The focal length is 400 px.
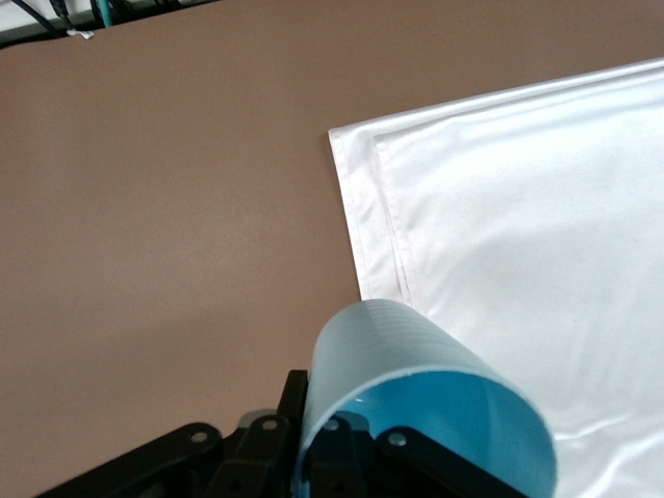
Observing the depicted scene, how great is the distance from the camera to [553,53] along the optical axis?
0.401 m

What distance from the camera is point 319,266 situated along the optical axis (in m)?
0.418

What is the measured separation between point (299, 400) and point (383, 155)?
1.026ft

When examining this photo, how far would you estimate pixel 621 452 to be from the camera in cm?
42.4

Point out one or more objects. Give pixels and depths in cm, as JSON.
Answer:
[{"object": "cloth", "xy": [519, 229], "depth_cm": 41.1}]

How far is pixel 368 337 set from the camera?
0.449 ft

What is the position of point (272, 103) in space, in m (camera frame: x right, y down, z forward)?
(-0.064, -0.153, 0.409)

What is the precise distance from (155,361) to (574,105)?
50.8 centimetres

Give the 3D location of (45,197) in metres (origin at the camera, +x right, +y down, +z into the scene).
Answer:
(-0.305, -0.059, 0.418)

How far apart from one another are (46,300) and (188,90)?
0.268 meters

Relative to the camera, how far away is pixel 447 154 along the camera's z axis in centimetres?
40.5

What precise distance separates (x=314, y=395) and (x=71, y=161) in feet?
1.361

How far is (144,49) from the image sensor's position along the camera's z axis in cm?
40.9

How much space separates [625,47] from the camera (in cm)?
39.9

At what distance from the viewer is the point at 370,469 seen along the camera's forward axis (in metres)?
0.109

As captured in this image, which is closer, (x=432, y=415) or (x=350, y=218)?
(x=432, y=415)
